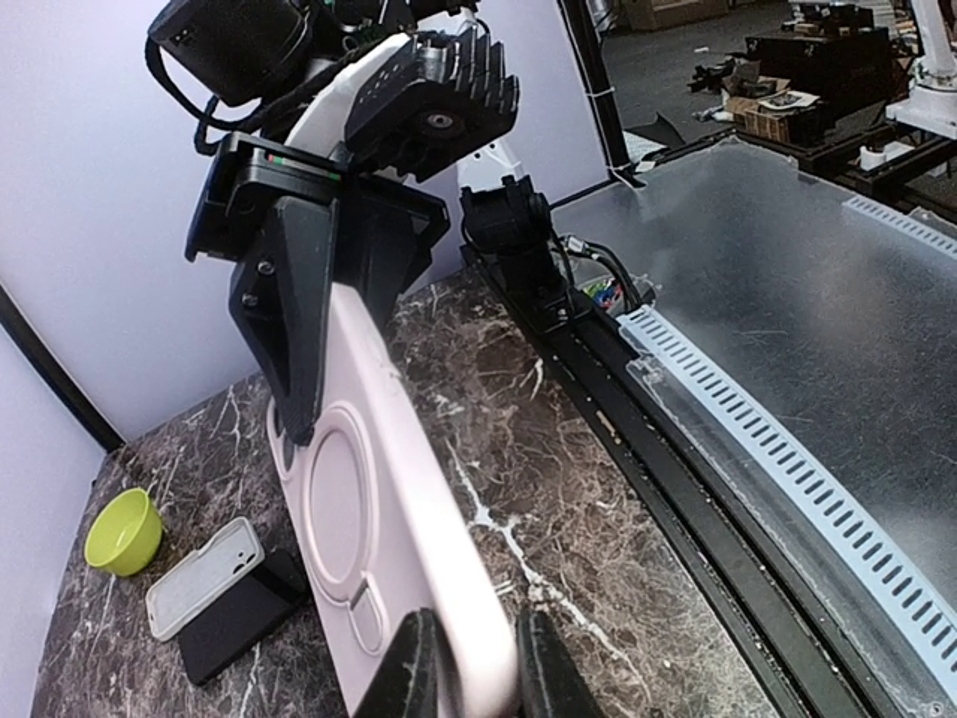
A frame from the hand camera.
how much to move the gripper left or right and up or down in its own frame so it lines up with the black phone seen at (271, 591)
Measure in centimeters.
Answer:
17.3 left and 25.6 down
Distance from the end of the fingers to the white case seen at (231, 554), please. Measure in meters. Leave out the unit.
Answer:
0.449
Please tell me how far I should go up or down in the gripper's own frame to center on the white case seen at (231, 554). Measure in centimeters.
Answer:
27.1 down
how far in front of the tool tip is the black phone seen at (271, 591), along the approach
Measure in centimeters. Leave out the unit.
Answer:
21.5
